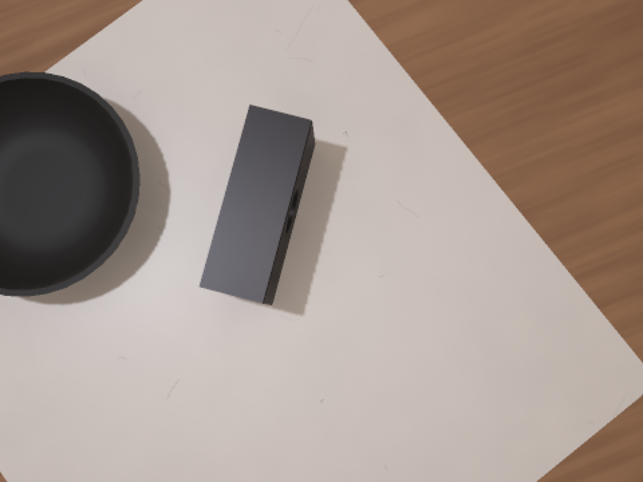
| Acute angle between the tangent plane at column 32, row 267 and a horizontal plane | 38 deg |
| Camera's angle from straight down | 6 deg |
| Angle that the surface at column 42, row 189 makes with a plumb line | 90 deg |
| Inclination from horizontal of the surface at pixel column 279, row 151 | 0 deg |
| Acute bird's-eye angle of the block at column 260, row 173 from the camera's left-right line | 75 deg |
